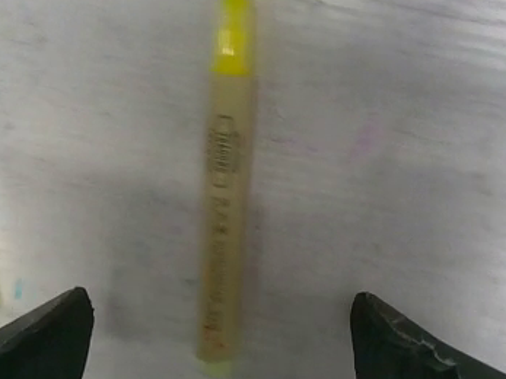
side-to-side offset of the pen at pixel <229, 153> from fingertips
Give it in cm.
Right 0.3 centimetres.
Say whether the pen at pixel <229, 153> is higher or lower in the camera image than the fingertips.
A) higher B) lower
A) higher
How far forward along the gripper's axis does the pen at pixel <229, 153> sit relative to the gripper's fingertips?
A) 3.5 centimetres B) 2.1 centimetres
B) 2.1 centimetres
